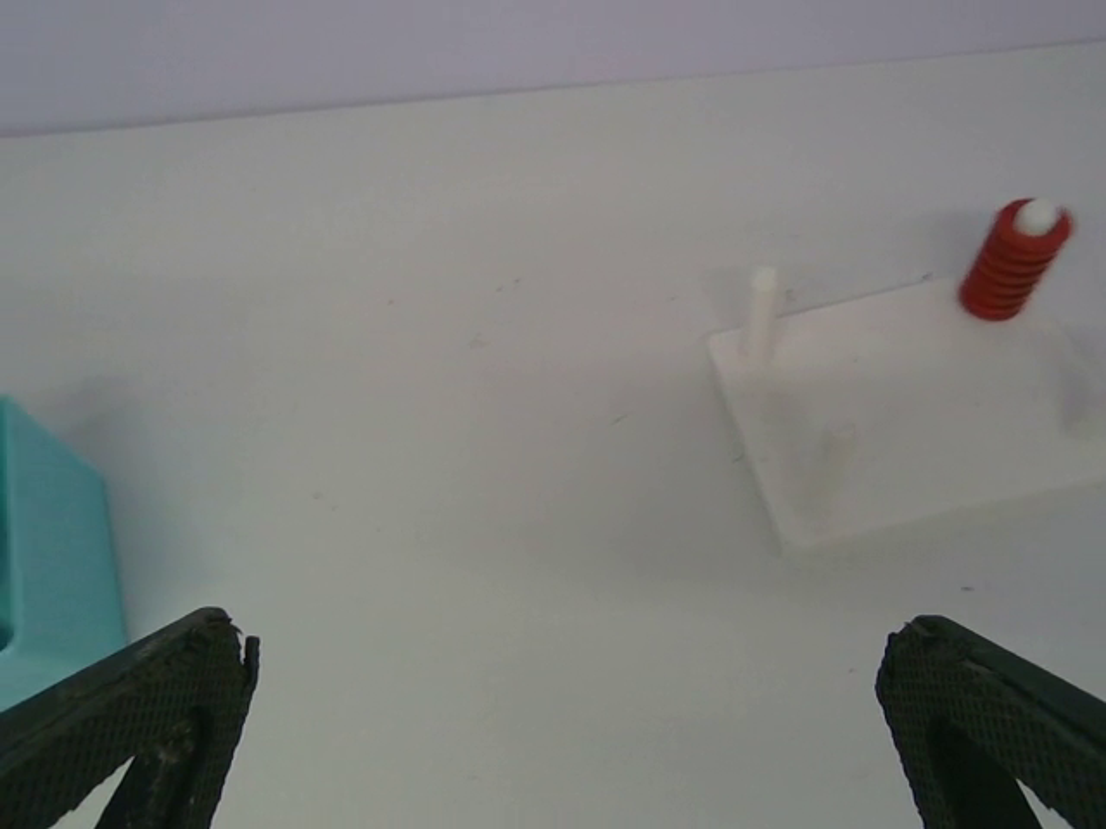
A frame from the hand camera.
Give me the longest visible dimension of the large red spring. My estimate is 6.0 centimetres.
Could you tell me how far apart the large red spring seen at (x=1030, y=228) and the teal block seen at (x=59, y=582) really are? Somewhere around 46.0 centimetres.
